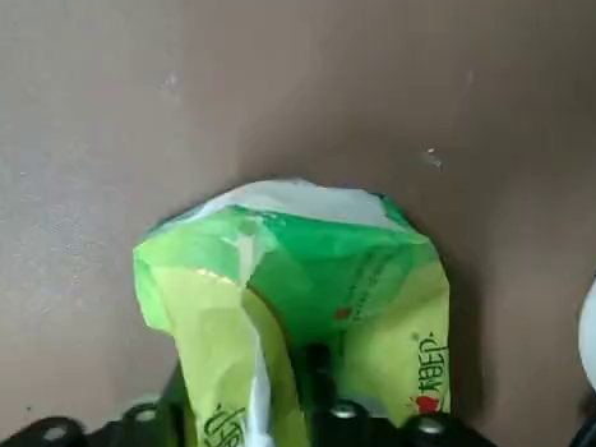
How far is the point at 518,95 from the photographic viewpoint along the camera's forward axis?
0.169 metres

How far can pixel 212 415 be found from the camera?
11.7cm

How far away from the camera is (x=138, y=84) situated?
17.1 cm

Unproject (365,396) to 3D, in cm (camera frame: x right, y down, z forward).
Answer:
(2.1, 5.3, 15.7)

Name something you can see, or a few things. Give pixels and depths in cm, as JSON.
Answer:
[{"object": "tissue", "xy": [286, 295], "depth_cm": 13.0}]

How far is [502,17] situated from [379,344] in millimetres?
114

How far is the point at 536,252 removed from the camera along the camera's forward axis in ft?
0.604

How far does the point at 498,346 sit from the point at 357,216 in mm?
95

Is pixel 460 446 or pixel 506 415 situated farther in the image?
pixel 506 415

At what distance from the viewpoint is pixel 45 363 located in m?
0.204

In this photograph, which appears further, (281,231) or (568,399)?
(568,399)

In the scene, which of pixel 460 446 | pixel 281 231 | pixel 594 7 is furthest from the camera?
pixel 594 7

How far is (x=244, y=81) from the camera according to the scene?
17.0cm

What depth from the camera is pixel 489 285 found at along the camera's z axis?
0.188 metres

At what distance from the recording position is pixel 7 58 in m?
0.170

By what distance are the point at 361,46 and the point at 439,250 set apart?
7.9 cm

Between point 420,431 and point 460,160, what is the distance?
10.2cm

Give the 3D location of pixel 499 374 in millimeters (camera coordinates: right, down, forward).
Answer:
(79, 59, 198)
